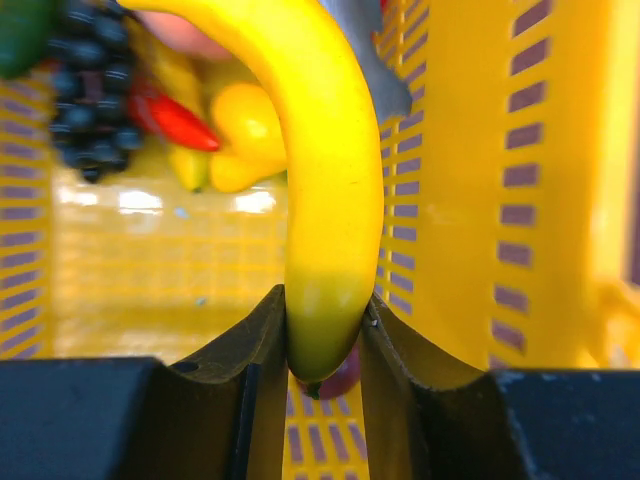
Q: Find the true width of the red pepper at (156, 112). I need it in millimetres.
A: 22
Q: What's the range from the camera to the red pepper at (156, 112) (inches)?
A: 9.9
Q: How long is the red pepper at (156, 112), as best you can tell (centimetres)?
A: 6.2
